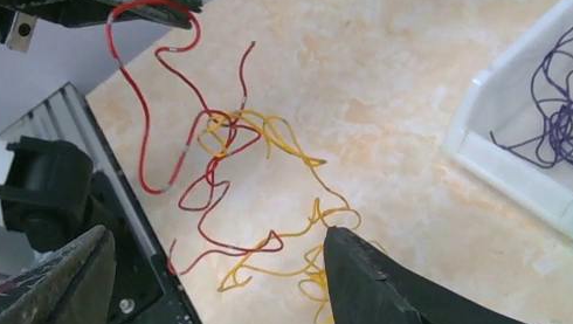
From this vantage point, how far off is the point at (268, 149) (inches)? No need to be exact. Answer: 21 inches
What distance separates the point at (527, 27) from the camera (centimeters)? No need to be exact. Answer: 51 centimeters
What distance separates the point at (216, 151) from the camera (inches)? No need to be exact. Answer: 22 inches
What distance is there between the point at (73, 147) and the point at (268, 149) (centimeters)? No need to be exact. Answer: 20 centimeters
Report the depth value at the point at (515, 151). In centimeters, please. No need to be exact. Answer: 44 centimeters
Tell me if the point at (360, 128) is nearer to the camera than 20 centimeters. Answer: No
